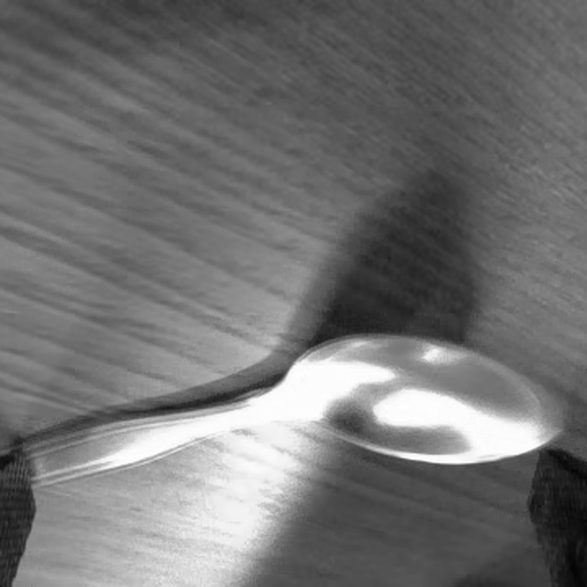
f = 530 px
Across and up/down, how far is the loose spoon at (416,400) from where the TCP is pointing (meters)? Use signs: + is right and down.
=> 0.025, -0.011
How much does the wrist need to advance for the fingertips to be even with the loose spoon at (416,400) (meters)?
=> 0.010
